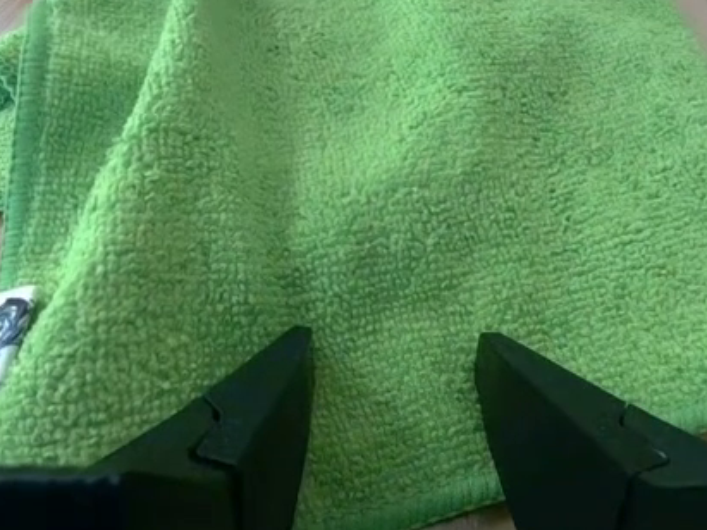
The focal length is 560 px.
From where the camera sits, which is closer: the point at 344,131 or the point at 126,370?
the point at 126,370

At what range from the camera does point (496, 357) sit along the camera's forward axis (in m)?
0.094

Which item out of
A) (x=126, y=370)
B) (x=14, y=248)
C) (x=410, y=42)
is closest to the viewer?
(x=126, y=370)

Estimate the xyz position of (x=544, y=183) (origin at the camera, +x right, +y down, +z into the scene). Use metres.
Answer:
(0.046, -0.020, 0.135)

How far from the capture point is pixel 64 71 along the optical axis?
14.0cm

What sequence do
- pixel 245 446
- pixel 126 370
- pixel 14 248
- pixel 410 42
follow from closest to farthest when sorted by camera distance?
pixel 245 446 → pixel 126 370 → pixel 14 248 → pixel 410 42

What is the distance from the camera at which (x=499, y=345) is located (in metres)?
0.098

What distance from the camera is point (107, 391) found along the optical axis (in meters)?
0.095

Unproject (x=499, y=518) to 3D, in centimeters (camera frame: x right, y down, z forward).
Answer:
(2.8, 4.8, 10.5)

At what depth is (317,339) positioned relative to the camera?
4.47 inches

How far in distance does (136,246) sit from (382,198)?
5.3 centimetres

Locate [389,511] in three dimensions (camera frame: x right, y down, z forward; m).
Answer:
(0.007, 0.045, 0.102)

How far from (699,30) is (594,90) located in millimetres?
60

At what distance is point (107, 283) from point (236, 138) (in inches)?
1.85

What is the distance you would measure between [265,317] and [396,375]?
0.094 feet

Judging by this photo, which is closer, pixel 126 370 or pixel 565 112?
pixel 126 370

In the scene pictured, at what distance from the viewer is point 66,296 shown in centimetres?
10.0

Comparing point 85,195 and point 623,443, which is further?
point 85,195

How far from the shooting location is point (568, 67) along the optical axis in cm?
15.4

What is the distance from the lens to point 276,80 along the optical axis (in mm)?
150

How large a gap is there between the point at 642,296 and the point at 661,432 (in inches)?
2.42

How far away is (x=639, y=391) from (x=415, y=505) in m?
0.051

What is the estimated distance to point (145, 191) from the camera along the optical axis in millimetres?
112
